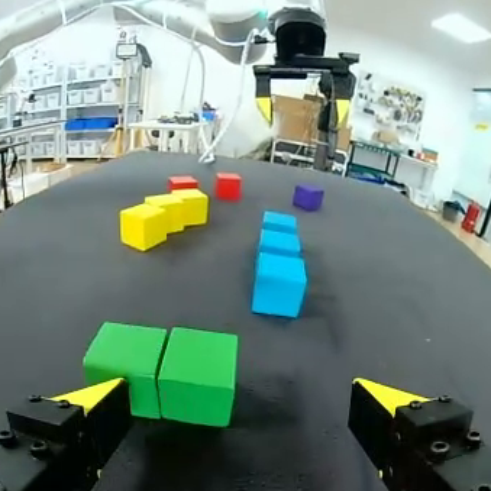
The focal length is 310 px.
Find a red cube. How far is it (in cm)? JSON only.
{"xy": [228, 181], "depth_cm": 39.3}
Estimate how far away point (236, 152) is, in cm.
411.0
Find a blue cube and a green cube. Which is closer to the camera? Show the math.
Blue cube: at (281, 273), depth ≈ 18.8 cm
Green cube: at (199, 365), depth ≈ 11.4 cm
Depths: 11.4 < 18.8
Answer: green cube
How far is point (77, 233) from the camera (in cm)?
26.4
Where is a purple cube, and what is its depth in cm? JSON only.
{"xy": [307, 196], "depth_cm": 40.4}
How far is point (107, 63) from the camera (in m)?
3.33
